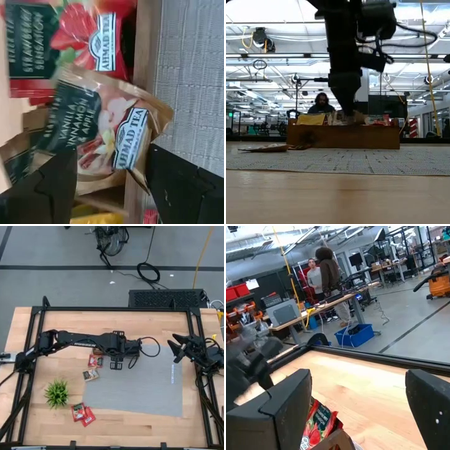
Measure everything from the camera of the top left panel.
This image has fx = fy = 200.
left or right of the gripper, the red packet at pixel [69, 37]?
Left.
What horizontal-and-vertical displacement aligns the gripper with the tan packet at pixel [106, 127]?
0.001 m left and 0.010 m up in the gripper's frame.
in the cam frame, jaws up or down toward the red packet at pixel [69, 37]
It's up.
